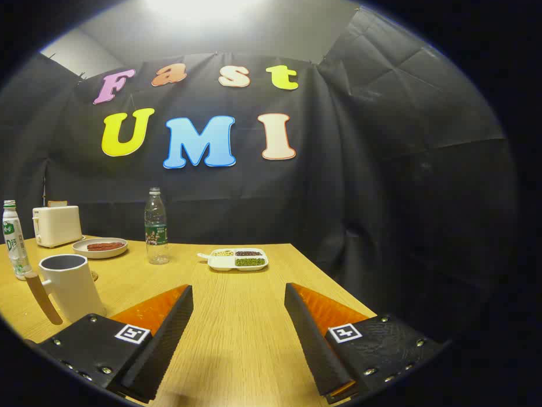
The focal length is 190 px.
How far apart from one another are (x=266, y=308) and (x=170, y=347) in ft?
0.701

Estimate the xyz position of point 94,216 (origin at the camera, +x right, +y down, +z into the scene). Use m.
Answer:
(-0.871, 0.063, 0.652)

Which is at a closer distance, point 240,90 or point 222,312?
point 222,312

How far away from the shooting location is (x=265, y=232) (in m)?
0.864

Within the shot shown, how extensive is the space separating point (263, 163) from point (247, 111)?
32.3 centimetres

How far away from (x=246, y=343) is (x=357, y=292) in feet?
2.676

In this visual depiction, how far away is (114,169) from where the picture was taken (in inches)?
27.08

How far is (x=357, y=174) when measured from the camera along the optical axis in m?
0.817

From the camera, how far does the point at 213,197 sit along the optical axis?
0.812 m

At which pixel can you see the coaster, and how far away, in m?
(95, 275), 0.251 m

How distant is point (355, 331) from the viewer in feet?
0.217

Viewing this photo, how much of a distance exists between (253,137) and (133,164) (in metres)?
0.597

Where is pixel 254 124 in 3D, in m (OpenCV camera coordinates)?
(-0.069, -0.441, 0.852)

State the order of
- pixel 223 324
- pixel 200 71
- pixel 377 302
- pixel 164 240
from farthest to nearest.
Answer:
pixel 200 71 > pixel 377 302 > pixel 164 240 > pixel 223 324

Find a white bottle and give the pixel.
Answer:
(15, 239)

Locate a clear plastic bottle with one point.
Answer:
(156,227)

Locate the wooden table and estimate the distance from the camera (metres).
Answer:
[237, 344], 0.159 metres

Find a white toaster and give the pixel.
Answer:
[57, 225]

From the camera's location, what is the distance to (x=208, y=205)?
80.7 centimetres

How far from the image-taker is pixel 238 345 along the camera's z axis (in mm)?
156

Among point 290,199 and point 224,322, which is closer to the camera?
point 224,322

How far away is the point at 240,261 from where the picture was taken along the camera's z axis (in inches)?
17.62

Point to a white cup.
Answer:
[69, 286]
